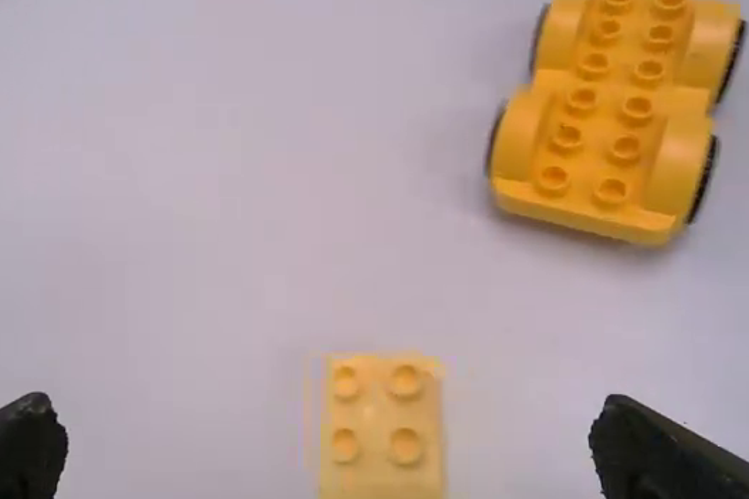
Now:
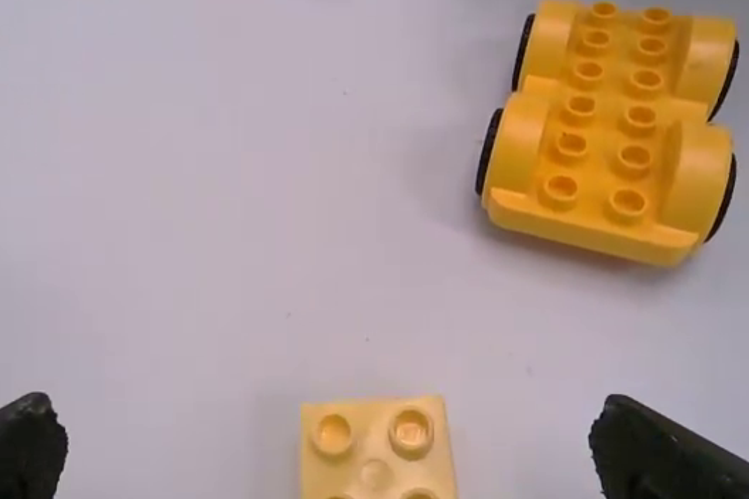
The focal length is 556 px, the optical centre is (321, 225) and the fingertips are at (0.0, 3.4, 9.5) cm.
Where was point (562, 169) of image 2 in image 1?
[558, 159]
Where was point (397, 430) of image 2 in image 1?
[394, 380]
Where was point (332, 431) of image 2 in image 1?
[344, 379]
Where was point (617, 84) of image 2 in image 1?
[622, 74]
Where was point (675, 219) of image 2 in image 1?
[655, 204]
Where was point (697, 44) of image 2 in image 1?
[699, 33]
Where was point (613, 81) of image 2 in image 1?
[618, 72]
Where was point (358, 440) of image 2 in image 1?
[363, 386]
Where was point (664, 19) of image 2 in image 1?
[678, 3]
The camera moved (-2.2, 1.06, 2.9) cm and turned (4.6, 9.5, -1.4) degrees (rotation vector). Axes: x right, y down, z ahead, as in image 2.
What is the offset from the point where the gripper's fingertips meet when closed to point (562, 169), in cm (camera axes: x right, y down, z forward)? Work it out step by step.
Match in image 1: (558, 159)
Lens distortion: small
With the camera's turn undone = (558, 159) rotated by (-4.6, -9.5, 1.4) degrees = (455, 211)
Parallax in x = 455 - 562 = -107 px
Pixels from centre = 455 - 321 = 134 px
Depth = (focal length * move right - pixels from centre * move ahead) / parallax = (556 * (-2.2) - 134 * 2.9) / (-107) = (-1223.2 - 388.6) / (-107) = -1611.8 / (-107) = 15.1 cm
Right of the camera = (x - centre x) * depth / focal length = (562 - 321) * 15.1 / 556 = 6.5 cm
Down from the camera = (y - centre y) * depth / focal length = (169 - 225) * 15.1 / 556 = -1.5 cm
Offset = (right, down, depth) - fingertips = (6.5, -1.5, 15.1) - (0.0, 3.4, 9.5) = (6.5, -4.9, 5.6) cm
Between the fingers? no
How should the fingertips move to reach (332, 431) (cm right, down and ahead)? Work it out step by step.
Match in image 1: (344, 379)
Lens distortion: small
With the camera's turn undone = (344, 379) rotated by (-4.6, -9.5, 1.4) degrees = (246, 429)
Parallax in x = 246 - 332 = -86 px
Pixels from centre = 246 - 321 = -75 px
Depth = (focal length * move right - pixels from centre * move ahead) / parallax = (556 * (-2.2) - (-75) * 2.9) / (-86) = (-1223.2 - (-217.5)) / (-86) = -1005.7 / (-86) = 11.7 cm
Right of the camera = (x - centre x) * depth / focal length = (332 - 321) * 11.7 / 556 = 0.2 cm
Down from the camera = (y - centre y) * depth / focal length = (431 - 225) * 11.7 / 556 = 4.3 cm
Offset = (right, down, depth) - fingertips = (0.2, 4.3, 11.7) - (0.0, 3.4, 9.5) = (0.2, 0.9, 2.2) cm
Between the fingers? no
